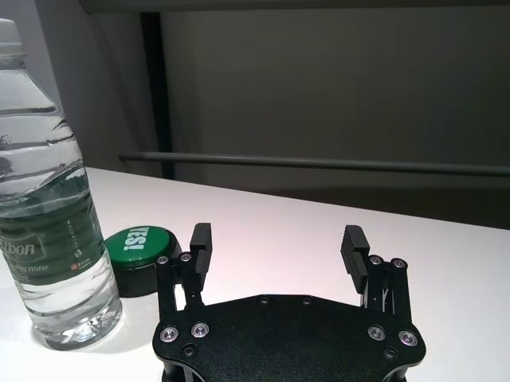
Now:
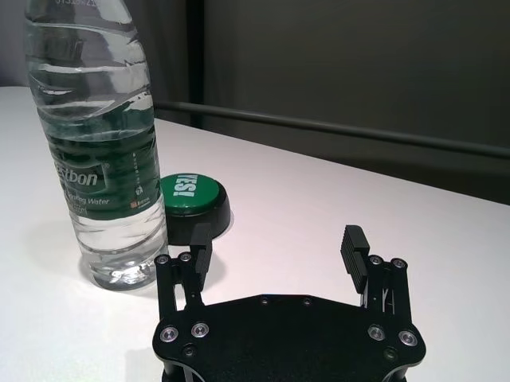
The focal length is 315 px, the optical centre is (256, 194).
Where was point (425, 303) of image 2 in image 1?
hidden
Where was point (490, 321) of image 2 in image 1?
[430, 342]
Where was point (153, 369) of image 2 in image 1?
out of view
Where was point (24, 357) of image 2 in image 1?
out of view
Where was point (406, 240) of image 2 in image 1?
hidden
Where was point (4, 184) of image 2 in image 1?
out of view
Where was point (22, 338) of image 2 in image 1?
out of view
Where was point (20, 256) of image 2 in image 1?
out of view
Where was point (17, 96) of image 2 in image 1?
out of view
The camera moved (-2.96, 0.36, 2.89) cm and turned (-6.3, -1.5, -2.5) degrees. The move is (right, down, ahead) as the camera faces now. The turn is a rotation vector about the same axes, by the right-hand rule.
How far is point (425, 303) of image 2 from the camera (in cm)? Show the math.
Same point in image 1: hidden, so can't triangulate
Estimated depth ≈ 23.5 cm
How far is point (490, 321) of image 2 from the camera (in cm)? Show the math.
Same point in image 1: (430, 342)
Lens distortion: small
With the camera's turn undone = (430, 342) rotated by (6.3, 1.5, 2.5) degrees = (427, 311)
Disparity in x = 427 − 490 = -63 px
Pixels from centre = 427 − 256 = 171 px
Depth = (focal length × move right − pixels from centre × move ahead) ÷ disparity = (315 × (-2.96) − 171 × 2.89) ÷ (-63) = (-932.4 − 494.19) ÷ (-63) = -1426.59 ÷ (-63) = 22.6 cm
